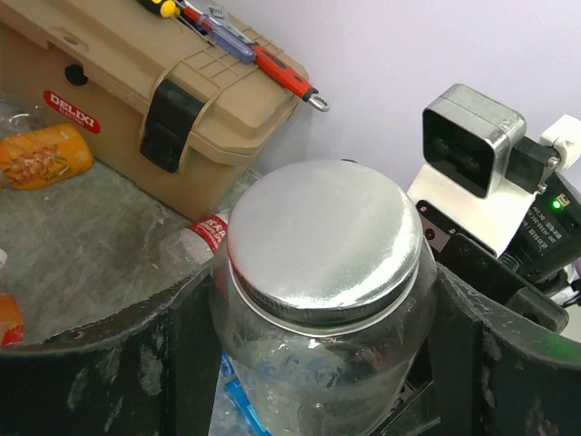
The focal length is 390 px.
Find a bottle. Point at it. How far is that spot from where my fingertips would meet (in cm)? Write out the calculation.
Where the fingertips would meet: pixel (330, 266), depth: about 14.9 cm
Bottle: pixel (35, 158), depth: about 44.6 cm
Forward = object depth - fingertip depth = 44.6 - 14.9 = 29.7 cm
Right of the fingertips: about -35.2 cm
Down from the fingertips: about -8.9 cm
Total distance = sqrt(forward^2 + right^2 + down^2) = sqrt(29.7^2 + (-35.2)^2 + (-8.9)^2) = 46.9 cm
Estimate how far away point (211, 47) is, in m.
0.48
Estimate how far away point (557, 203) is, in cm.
22.5
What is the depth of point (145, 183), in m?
0.55
